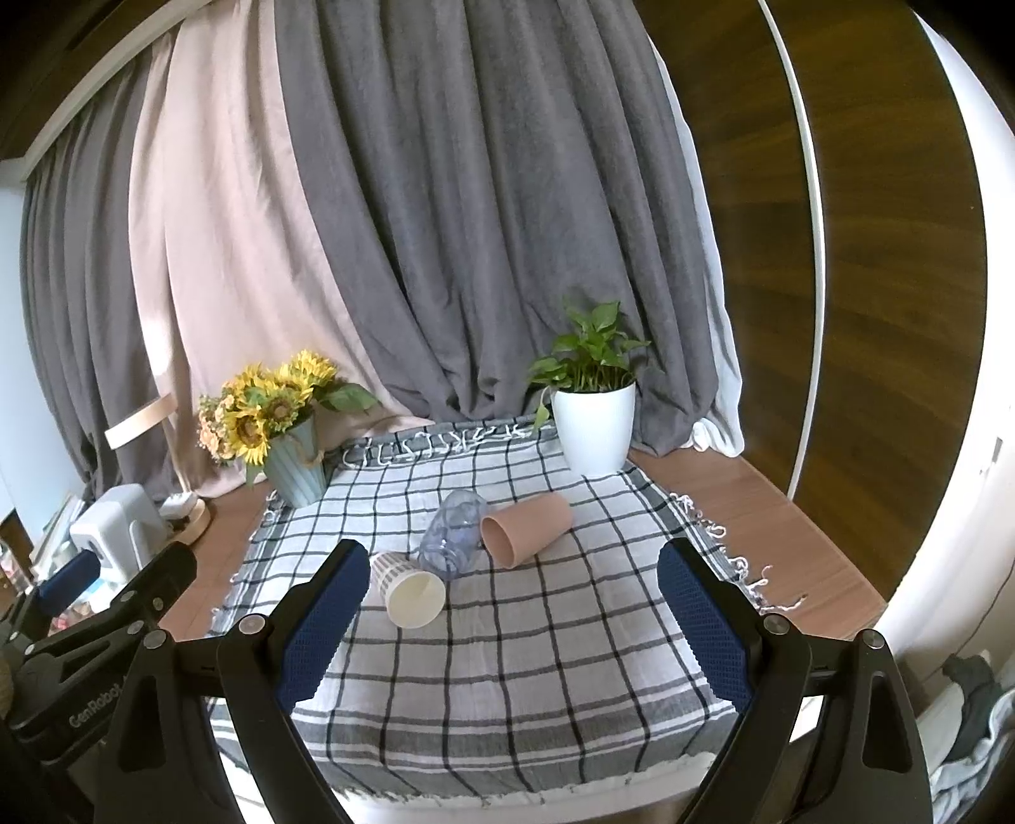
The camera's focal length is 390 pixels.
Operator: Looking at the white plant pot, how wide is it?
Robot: 0.123 meters.
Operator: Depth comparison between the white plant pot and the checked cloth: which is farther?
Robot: The white plant pot.
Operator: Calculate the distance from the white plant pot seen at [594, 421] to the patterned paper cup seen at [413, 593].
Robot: 0.363 meters.
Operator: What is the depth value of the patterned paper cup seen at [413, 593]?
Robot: 0.402 meters.
